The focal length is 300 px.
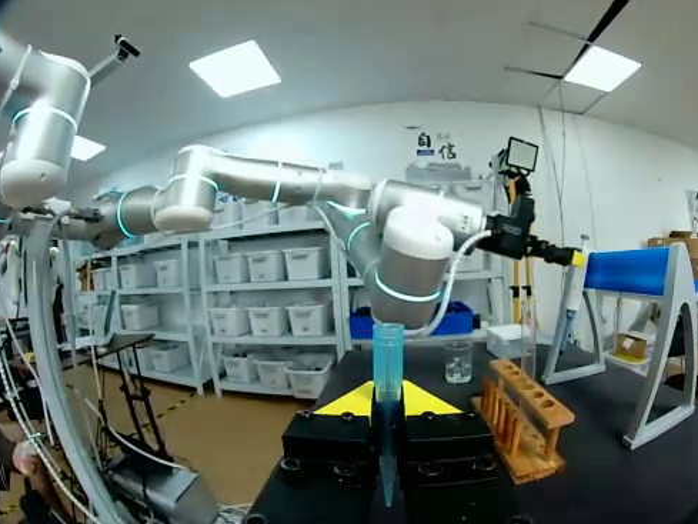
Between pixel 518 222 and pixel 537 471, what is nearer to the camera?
pixel 537 471

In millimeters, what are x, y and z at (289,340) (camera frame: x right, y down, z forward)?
(-457, 577, 2169)

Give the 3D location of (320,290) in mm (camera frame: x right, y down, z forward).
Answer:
(-252, 246, 2625)

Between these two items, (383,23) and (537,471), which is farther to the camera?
(383,23)

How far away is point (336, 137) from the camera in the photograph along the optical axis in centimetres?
271.8

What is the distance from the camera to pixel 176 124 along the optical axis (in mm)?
2632

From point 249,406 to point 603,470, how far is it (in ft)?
7.780

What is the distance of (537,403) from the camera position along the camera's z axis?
0.921 ft

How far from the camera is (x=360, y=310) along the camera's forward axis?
7.988 feet

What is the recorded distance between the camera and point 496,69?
193.4 centimetres

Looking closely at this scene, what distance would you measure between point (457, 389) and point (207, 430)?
1.868 meters

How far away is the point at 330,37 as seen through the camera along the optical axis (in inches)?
67.99

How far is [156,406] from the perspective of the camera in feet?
6.421

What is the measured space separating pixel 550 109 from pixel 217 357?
4130 millimetres

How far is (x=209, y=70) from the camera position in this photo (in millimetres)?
1843

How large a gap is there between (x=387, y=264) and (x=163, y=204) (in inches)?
19.45

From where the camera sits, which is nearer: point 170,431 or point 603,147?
point 170,431
